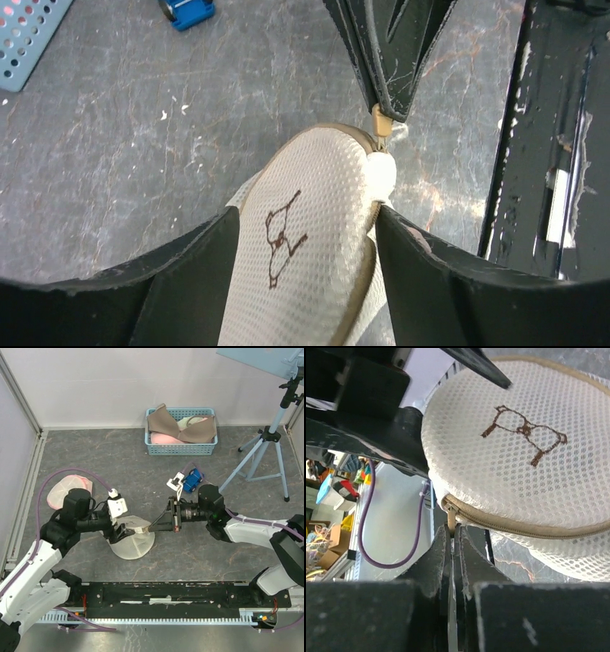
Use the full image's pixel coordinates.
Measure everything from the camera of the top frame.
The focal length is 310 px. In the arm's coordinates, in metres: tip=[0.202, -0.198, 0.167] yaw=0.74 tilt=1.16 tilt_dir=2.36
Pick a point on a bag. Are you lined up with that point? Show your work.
Bag: at (310, 238)
Spot straight below the gripper: (307, 214)
Offset right in the picture ~ 0.002 m
Offset up in the picture ~ -0.013 m
Picture right, in the arm's axes = (cos(yaw), sin(yaw)) = (cos(0.74), sin(0.74)) = (0.738, 0.674)
Picture up, in the arm's axes = (-sin(yaw), cos(yaw)) = (-0.674, 0.738)
Move = offset right * picture right + offset up * picture up = 0.002 * (0.738, 0.674) + (-0.013) * (-0.674, 0.738) = (0.010, -0.008) m
Goal = tip + move = (0.202, -0.198) + (0.010, -0.008) = (0.212, -0.206) m
Distance to move = sqrt(0.010**2 + (-0.008)**2) = 0.013 m
Lined up (within 0.02 m)? 0.013 < 0.02, so yes
